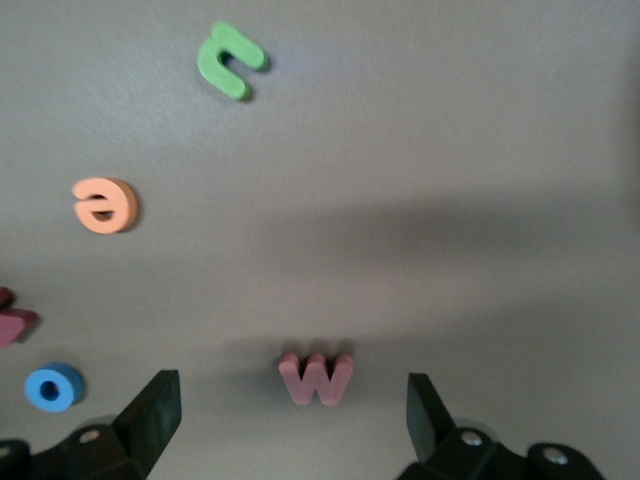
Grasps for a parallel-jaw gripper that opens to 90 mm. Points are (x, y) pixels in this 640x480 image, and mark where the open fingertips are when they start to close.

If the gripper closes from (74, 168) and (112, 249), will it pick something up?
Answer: Yes

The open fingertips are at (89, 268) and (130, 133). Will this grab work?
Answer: Yes

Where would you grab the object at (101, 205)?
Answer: [[64, 206], [160, 202]]

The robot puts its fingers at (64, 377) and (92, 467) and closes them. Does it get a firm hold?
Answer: No

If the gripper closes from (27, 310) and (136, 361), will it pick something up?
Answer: No

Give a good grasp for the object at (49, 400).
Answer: [[46, 335], [66, 430]]

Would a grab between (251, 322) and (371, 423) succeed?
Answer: Yes

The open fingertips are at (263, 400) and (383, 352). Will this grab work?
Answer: Yes

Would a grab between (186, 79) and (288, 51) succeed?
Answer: Yes

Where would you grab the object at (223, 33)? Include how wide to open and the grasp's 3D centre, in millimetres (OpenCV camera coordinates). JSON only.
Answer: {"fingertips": [[186, 29], [278, 97]], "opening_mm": 48, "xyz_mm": [-38, -76, 164]}

